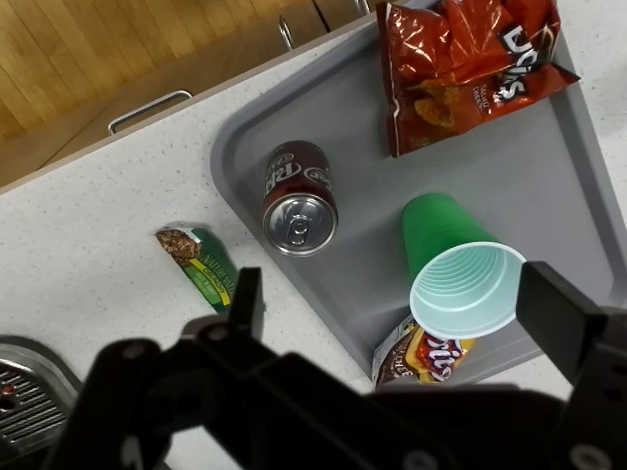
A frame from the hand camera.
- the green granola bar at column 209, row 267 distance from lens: 45.9 cm
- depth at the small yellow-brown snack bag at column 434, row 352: 52.8 cm
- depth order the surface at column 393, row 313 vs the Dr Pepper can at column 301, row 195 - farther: The surface at column 393, row 313
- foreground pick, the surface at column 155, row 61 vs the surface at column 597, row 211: The surface at column 597, row 211
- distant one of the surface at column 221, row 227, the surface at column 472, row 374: The surface at column 472, row 374
